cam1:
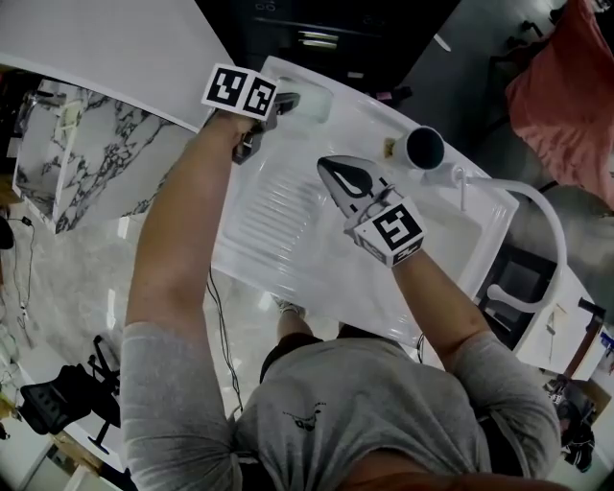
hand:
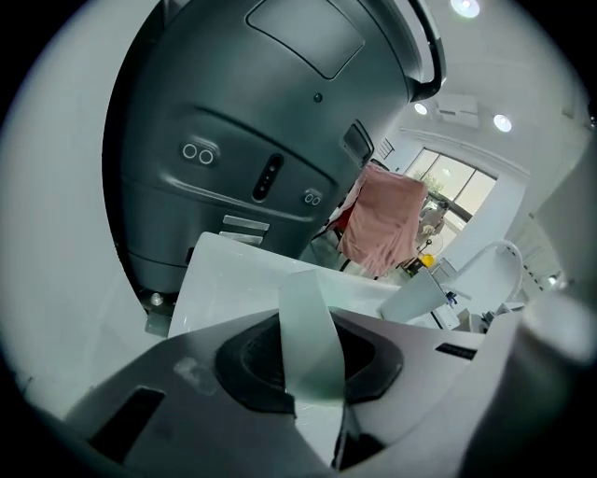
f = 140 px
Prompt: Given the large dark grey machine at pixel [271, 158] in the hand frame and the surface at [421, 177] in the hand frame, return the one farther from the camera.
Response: the surface at [421, 177] in the hand frame

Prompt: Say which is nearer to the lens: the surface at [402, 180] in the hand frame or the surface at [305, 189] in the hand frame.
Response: the surface at [305, 189] in the hand frame

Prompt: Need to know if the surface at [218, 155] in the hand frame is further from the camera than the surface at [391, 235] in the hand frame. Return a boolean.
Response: false

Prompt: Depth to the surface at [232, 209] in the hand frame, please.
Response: 23.9 cm

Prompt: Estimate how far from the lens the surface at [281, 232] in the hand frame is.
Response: 33.7 cm

